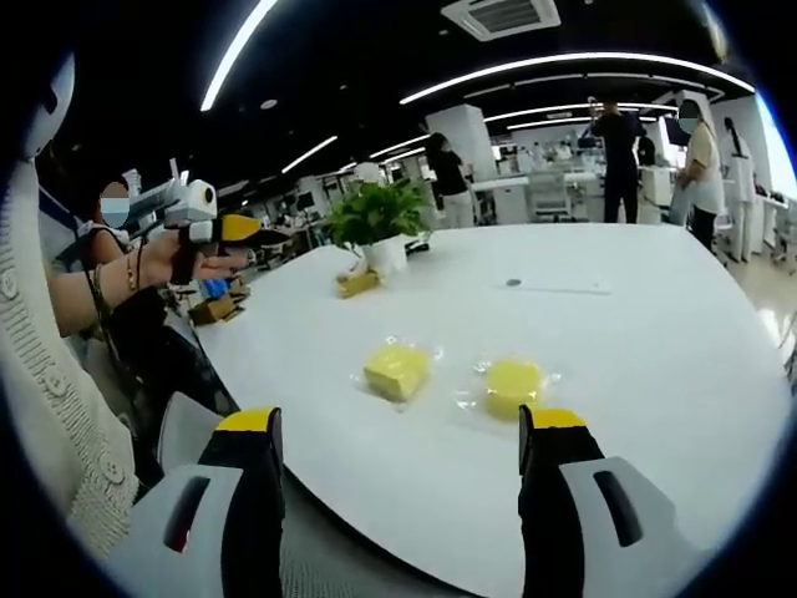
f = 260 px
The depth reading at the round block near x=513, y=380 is 30.2 centimetres.
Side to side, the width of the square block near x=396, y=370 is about 9.9 centimetres.
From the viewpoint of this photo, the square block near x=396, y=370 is 39.0 centimetres away.
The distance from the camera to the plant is 73.5 centimetres.
